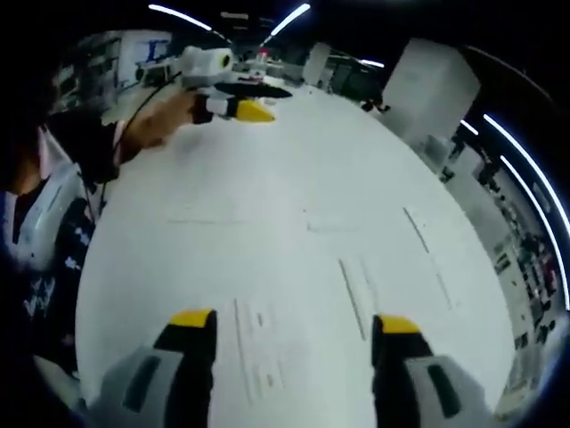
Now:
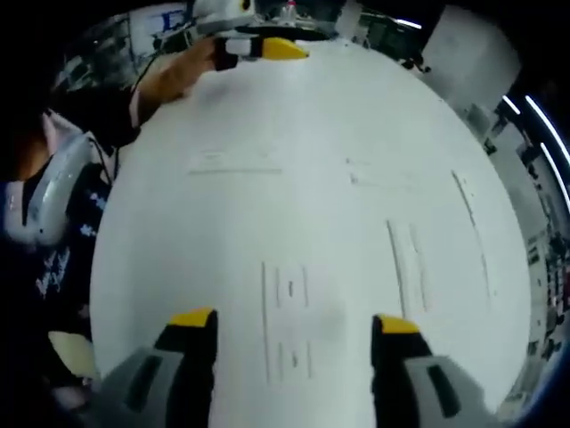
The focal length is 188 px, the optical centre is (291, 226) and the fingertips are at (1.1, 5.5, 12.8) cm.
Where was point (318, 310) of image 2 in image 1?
[287, 336]
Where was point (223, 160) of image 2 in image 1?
[197, 211]
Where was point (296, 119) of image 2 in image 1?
[260, 177]
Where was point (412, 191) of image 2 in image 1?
[362, 231]
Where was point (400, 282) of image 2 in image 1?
[356, 310]
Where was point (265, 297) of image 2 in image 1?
[239, 326]
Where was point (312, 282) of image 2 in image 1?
[278, 313]
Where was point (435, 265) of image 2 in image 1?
[389, 292]
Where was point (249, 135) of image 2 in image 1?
[220, 190]
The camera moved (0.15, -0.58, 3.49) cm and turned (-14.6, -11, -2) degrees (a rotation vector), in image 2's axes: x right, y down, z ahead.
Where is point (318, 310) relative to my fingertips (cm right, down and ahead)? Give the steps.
Match in image 1: (287, 336)
Lens distortion: too large to triangulate
Estimated depth ≈ 13.8 cm
Right of the camera ≈ 2.2 cm
Down from the camera ≈ 6.7 cm
From the fingertips = (right, down, depth) - fingertips = (2.2, 6.7, 13.8) - (1.1, 5.5, 12.8) = (1.1, 1.2, 1.0) cm
If I closed now, would that point be between the fingertips? maybe
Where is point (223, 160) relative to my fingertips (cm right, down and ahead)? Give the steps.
Match in image 1: (197, 211)
Lens distortion: too large to triangulate
Estimated depth ≈ 18.6 cm
Right of the camera ≈ -7.3 cm
Down from the camera ≈ -7.2 cm
From the fingertips = (right, down, depth) - fingertips = (-7.3, -7.2, 18.6) - (1.1, 5.5, 12.8) = (-8.4, -12.7, 5.8) cm
If I closed now, would that point be between the fingertips? no
